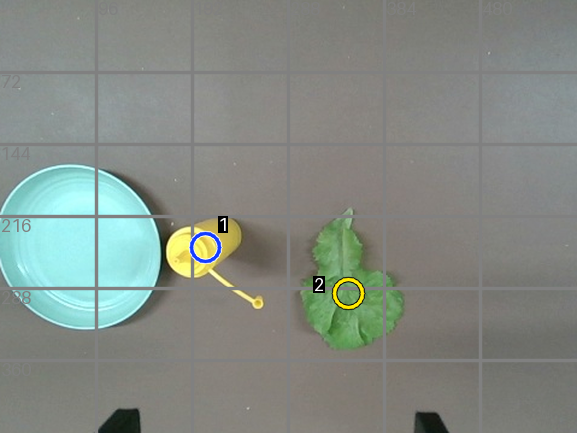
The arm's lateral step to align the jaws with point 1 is 8.3 cm left.
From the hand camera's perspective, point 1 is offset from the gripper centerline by 3.4 cm up.
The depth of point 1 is 42.0 cm.
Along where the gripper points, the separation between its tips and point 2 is 39.6 cm.
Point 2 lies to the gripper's right.
